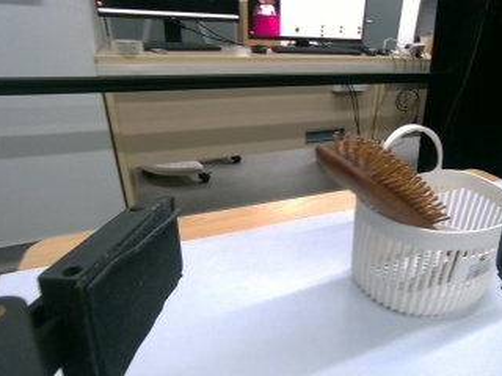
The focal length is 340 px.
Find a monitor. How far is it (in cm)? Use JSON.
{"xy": [300, 21], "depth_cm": 169.1}
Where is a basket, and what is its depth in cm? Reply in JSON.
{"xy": [422, 268], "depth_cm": 29.4}
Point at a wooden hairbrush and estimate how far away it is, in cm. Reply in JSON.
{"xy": [366, 168], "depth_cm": 26.0}
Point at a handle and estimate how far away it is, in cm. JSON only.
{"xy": [410, 129], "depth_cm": 34.3}
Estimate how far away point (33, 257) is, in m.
0.41
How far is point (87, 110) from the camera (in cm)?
118.4
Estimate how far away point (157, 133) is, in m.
1.34
